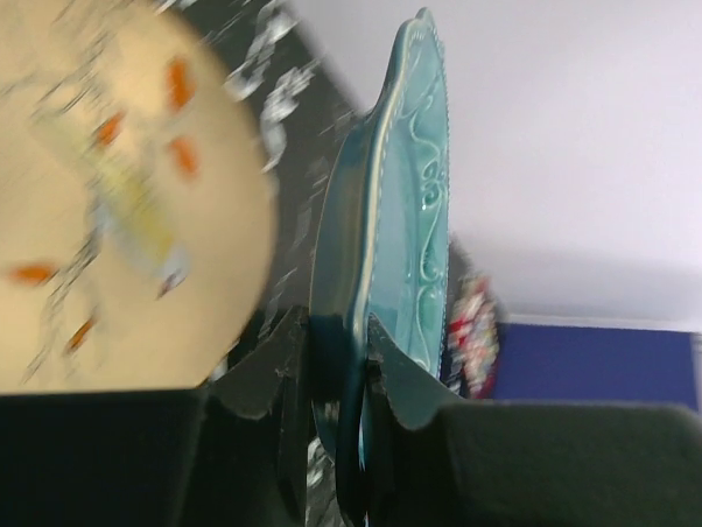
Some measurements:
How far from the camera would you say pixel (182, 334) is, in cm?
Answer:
23.7 centimeters.
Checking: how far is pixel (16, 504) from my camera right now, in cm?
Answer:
2.9 centimeters.
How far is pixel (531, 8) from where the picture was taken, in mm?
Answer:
317 millimeters.
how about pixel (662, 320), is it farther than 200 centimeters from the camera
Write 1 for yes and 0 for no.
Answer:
0
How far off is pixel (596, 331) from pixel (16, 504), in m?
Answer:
0.942 meters.
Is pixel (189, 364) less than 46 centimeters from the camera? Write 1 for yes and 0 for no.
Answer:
1
